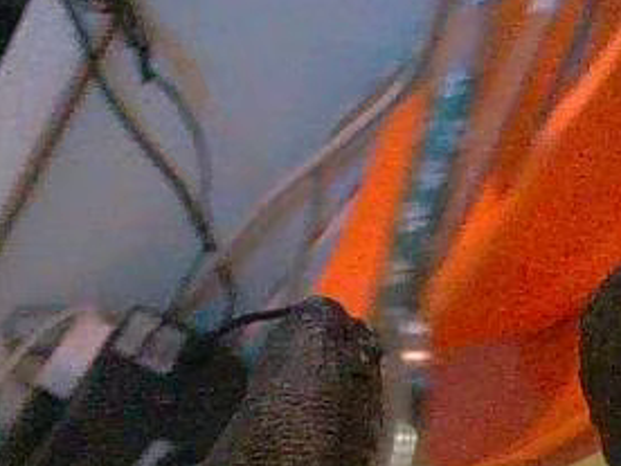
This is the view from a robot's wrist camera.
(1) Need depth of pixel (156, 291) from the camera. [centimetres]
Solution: 58.1 centimetres
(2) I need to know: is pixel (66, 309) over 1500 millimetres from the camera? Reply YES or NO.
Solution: NO
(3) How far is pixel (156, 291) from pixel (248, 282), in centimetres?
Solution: 6.5 centimetres
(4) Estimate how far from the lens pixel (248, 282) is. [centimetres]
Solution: 55.5 centimetres
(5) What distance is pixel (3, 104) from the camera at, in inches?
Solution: 20.4 inches
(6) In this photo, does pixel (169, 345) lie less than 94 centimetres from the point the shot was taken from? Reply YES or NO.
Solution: YES
